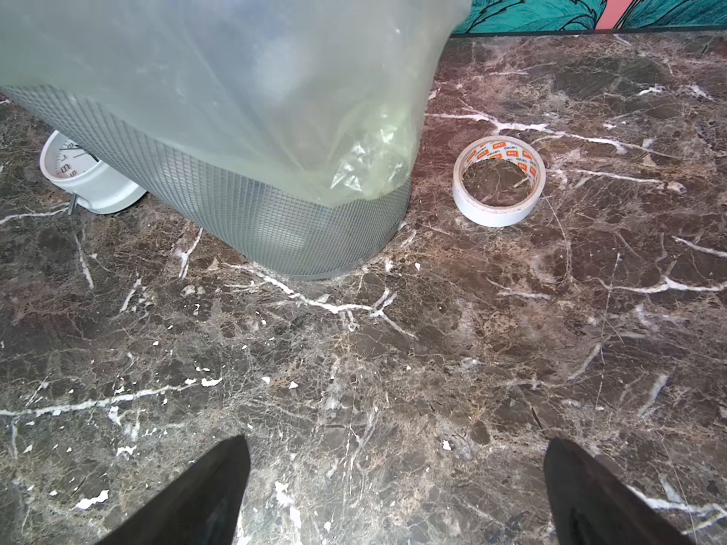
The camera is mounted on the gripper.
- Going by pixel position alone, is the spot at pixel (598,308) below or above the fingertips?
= above
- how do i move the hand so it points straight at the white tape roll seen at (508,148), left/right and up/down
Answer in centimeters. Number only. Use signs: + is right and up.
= [+12.8, +5.8]
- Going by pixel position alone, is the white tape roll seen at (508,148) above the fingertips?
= yes
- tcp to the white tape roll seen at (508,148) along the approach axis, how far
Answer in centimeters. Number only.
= 29.5
